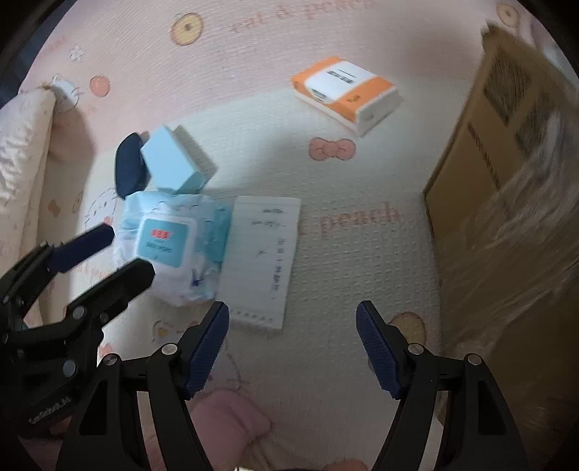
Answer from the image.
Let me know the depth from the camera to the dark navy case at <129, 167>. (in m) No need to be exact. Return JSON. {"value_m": 0.28}
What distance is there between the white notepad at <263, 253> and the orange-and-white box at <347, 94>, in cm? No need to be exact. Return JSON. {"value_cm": 20}
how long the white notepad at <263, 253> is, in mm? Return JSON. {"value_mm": 132}
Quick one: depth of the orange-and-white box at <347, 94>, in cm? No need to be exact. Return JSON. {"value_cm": 21}
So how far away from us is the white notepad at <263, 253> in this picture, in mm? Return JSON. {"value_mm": 214}
